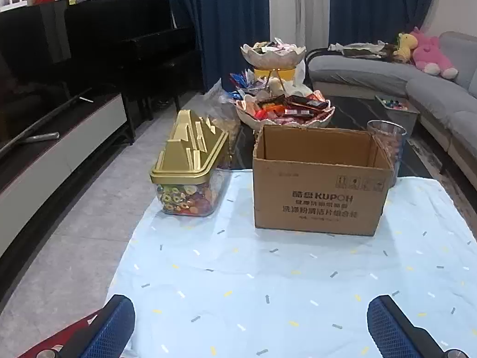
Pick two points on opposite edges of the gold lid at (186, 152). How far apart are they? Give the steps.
Real span: about 10.4 cm
Edge pixels: (166, 143), (214, 166)
Apparent span = sqrt((214 - 166)^2 + (166 - 143)^2) = 53 px
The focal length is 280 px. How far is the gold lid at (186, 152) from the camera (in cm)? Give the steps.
Depth = focal length * real span / apparent span = 280 * 10.4 / 53 = 54.9 cm
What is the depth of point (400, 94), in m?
1.798
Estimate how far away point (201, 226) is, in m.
0.558
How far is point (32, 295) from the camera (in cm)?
90.4
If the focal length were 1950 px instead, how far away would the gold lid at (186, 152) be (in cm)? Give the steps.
Depth = focal length * real span / apparent span = 1950 * 10.4 / 53 = 382.6 cm
